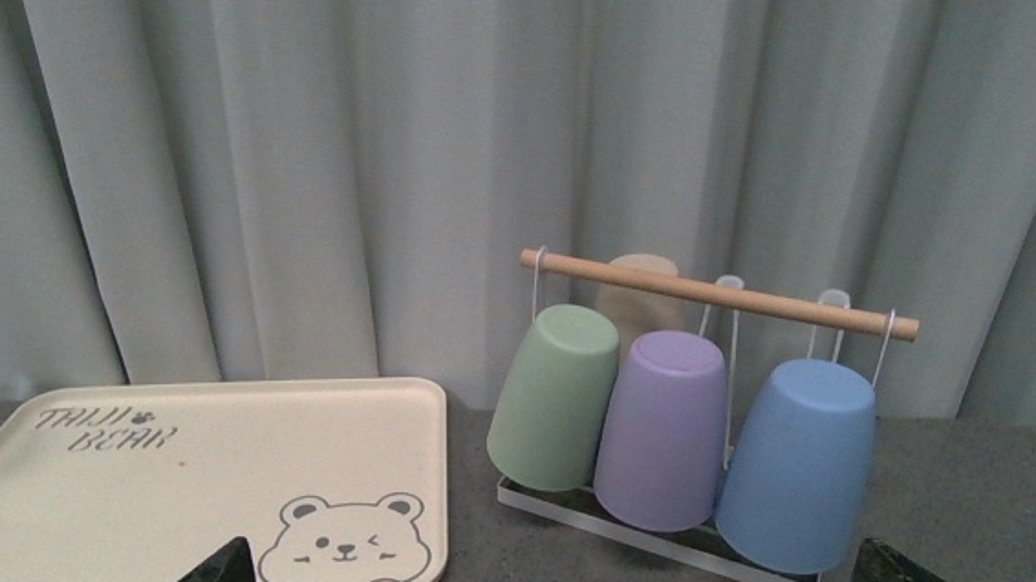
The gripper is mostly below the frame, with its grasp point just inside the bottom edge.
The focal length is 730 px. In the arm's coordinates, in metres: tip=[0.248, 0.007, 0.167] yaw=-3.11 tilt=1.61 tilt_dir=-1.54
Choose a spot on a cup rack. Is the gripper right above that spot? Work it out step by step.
Cup rack: at (665, 544)
Spot straight below the gripper: below the picture
Gap right in the picture ≈ 0.108 m
Gap up in the picture ≈ 0.309 m
Picture right, in the arm's axes = (cos(yaw), sin(yaw)) = (cos(-3.11), sin(-3.11)) = (-1.000, -0.032)
Picture up, in the arm's axes = (-sin(yaw), cos(yaw)) = (0.032, -1.000)
Move = gap right × picture right + gap up × picture up = 0.108 × (-1.000, -0.032) + 0.309 × (0.032, -1.000) = (-0.098, -0.312) m
Target = tip + move = (0.248, 0.007) + (-0.098, -0.312) = (0.150, -0.305) m
Distance to move = √((-0.098)² + (-0.312)²) = 0.327 m
Lined up (within 0.02 m)? 0.327 ≥ 0.02, so no
